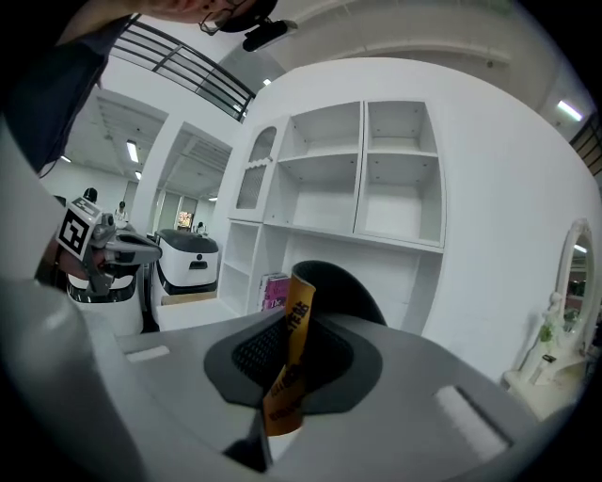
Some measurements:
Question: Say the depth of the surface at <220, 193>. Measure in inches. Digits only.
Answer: 64.4

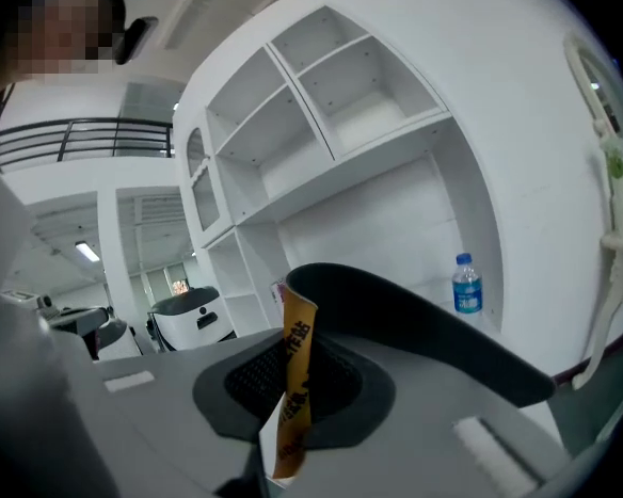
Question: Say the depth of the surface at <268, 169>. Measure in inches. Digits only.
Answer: 28.3

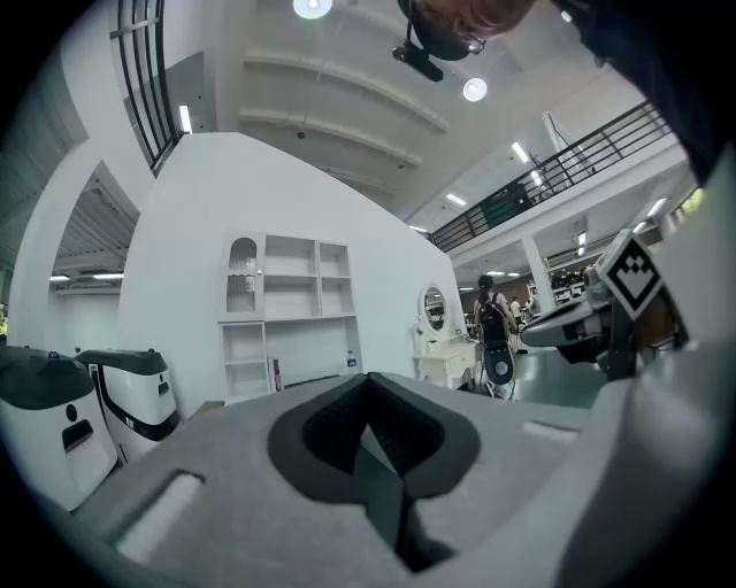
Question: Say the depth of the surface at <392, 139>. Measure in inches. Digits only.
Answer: 153.6

